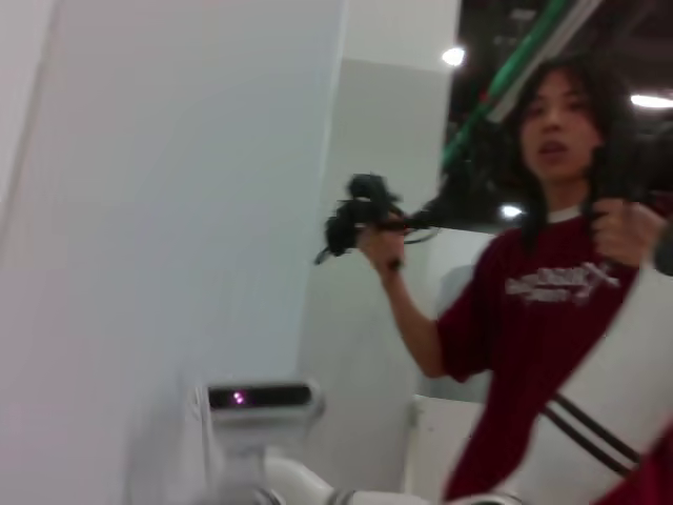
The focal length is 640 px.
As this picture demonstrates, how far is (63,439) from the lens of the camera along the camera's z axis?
759 mm

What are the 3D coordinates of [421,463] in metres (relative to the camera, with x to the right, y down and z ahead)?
(0.270, 0.615, 1.898)

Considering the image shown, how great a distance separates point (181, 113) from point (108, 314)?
0.888 ft

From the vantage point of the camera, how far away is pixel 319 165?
0.853 meters

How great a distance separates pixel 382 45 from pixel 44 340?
170.6 centimetres

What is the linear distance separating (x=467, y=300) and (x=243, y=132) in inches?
21.27

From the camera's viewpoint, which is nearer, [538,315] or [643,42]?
[538,315]

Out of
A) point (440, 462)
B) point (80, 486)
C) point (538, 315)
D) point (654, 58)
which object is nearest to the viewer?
point (80, 486)

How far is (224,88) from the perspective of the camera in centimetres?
84.3

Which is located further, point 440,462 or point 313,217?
point 440,462

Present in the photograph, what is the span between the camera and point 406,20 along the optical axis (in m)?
2.198

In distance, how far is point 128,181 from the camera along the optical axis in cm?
80.9

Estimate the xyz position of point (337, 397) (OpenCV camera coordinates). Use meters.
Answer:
(0.024, 0.455, 2.049)

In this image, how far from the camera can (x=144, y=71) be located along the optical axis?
830 millimetres

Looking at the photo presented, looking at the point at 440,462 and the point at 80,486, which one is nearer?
the point at 80,486

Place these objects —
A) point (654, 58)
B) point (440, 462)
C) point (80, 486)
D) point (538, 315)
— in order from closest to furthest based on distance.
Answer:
point (80, 486)
point (538, 315)
point (440, 462)
point (654, 58)

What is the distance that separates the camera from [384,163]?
2.172m

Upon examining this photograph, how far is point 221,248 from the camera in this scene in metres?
0.815

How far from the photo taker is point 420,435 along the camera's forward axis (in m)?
1.927

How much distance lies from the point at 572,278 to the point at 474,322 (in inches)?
7.86

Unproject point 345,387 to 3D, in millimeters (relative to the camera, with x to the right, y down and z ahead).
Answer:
(51, 427, 2056)

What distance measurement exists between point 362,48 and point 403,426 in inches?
49.33

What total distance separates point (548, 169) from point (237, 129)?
549 mm
